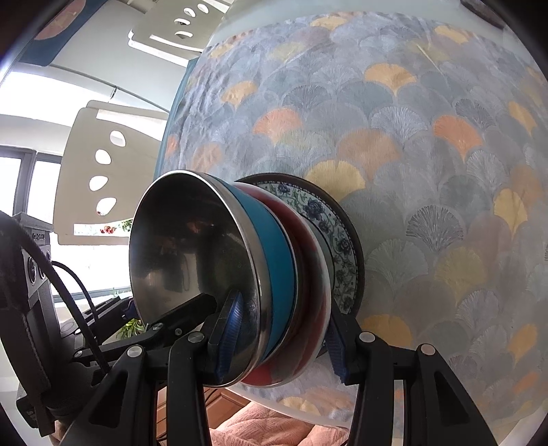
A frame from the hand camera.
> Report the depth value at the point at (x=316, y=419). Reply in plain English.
16.6 cm, roughly.
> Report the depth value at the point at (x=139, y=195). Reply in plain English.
41.4 cm, roughly.
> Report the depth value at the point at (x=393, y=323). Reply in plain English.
14.1 cm, roughly.
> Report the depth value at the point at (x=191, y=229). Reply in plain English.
16.1 cm, roughly.
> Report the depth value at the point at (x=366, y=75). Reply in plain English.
14.1 cm, roughly.
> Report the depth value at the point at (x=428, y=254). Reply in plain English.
13.0 cm, roughly.
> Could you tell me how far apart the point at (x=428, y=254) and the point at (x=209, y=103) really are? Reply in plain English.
They're about 31.9 cm apart.
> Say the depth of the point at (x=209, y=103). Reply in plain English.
Looks like 24.7 cm.
